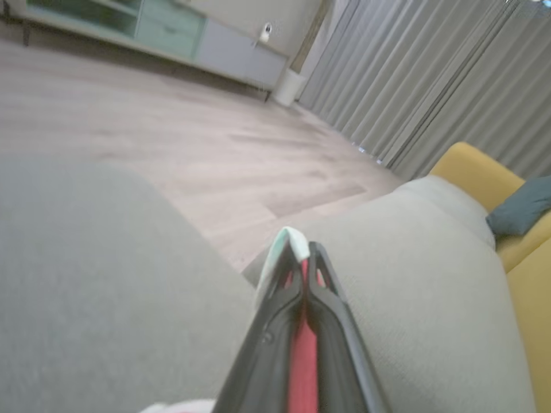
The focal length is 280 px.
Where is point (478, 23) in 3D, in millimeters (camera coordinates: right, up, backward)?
(2020, 1836, -2709)

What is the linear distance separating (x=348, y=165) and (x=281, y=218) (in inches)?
60.10

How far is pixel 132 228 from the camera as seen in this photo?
343mm

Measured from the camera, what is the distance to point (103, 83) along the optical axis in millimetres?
1573

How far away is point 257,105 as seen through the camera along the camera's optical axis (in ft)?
9.125

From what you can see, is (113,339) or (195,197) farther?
(195,197)

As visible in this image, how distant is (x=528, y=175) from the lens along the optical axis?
2609 mm

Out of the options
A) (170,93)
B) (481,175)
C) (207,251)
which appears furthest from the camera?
(481,175)

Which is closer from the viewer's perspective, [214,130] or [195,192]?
[195,192]

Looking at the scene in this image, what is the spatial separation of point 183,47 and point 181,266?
7.100ft

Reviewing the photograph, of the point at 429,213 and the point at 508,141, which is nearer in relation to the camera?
the point at 429,213

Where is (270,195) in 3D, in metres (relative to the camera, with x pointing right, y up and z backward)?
(-0.022, 0.050, -1.391)

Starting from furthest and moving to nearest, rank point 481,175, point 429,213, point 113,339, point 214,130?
1. point 481,175
2. point 214,130
3. point 429,213
4. point 113,339

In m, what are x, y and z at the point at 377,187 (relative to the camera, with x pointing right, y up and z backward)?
(0.897, 0.164, -2.428)

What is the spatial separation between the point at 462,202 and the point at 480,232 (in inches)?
18.26

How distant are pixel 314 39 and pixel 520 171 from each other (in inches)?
100.05

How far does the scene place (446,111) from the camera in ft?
9.769

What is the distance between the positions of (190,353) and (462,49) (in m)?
3.703

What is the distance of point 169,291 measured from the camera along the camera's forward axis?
0.929 feet

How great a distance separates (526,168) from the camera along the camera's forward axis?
261.4 centimetres

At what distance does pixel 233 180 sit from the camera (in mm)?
1352

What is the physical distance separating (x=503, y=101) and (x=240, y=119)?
8.593 feet

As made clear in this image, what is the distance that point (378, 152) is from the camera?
135.88 inches
